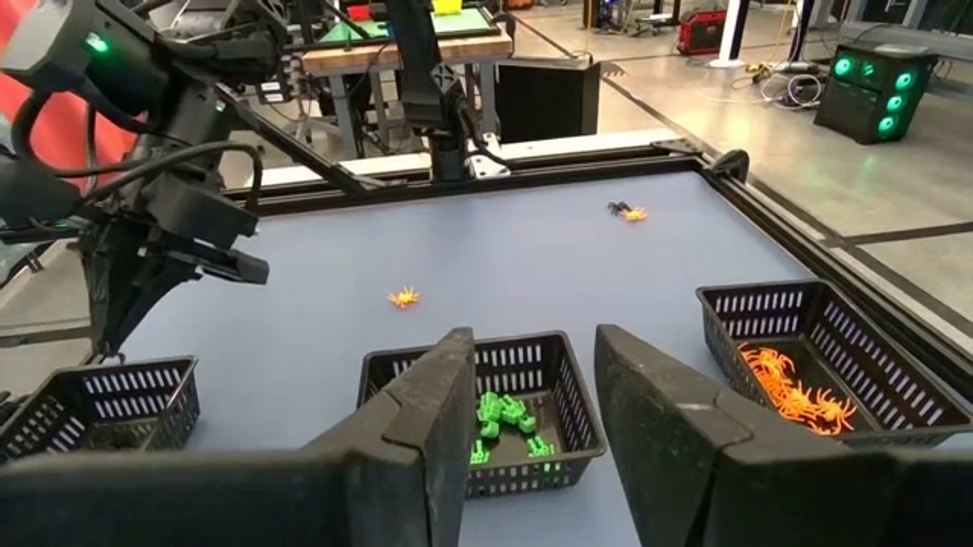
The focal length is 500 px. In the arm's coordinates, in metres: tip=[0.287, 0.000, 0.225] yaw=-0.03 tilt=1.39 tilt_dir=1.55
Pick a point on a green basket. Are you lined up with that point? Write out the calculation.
Green basket: at (510, 398)
Where the gripper would land if lowered vertically: below the image
Gap right in the image ≈ -0.004 m
Gap up in the image ≈ 0.198 m
Image right, in the arm's axes = (cos(yaw), sin(yaw)) = (cos(-0.03), sin(-0.03)) = (1.000, -0.030)
Image up, in the arm's axes = (-sin(yaw), cos(yaw)) = (0.030, 1.000)
Move = gap right * image right + gap up * image up = -0.004 * (1.000, -0.030) + 0.198 * (0.030, 1.000) = (0.002, 0.198) m
Goal = tip + move = (0.287, 0.000) + (0.002, 0.198) = (0.289, 0.198) m
Distance to move = sqrt(0.002^2 + 0.198^2) = 0.198 m
Lined up (within 0.02 m)? 0.198 >= 0.02, so no
